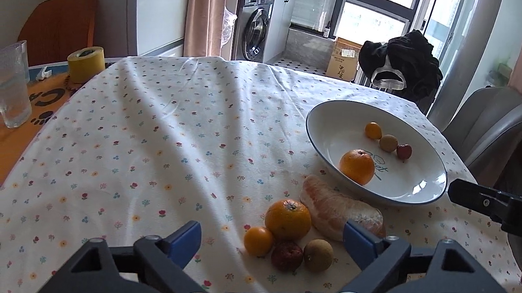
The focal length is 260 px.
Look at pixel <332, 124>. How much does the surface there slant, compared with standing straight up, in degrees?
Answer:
52°
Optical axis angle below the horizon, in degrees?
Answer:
38°
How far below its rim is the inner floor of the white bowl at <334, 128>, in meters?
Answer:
0.033 meters
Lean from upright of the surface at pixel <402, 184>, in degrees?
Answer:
88°
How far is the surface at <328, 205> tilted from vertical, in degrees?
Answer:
72°
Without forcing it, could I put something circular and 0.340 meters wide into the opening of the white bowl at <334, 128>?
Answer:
no
